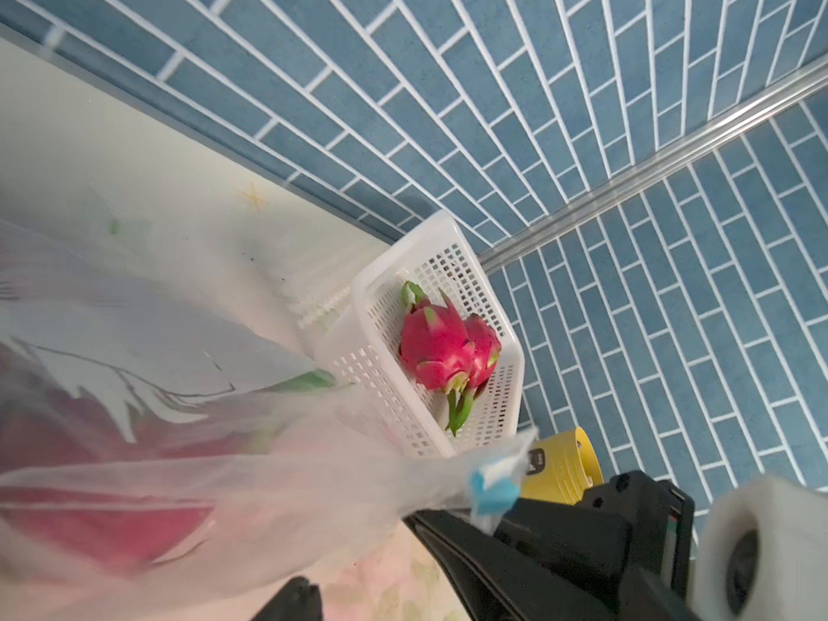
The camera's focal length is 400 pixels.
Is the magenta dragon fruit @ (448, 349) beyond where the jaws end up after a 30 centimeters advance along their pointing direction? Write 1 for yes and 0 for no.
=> 1
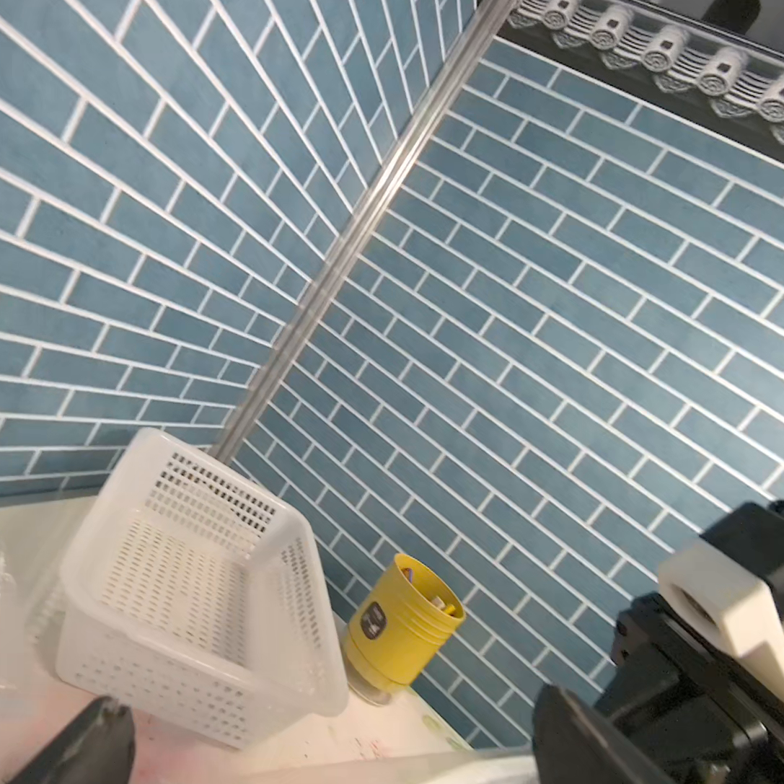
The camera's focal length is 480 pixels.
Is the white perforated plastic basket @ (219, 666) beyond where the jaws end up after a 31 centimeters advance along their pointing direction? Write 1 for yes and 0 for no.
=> 0
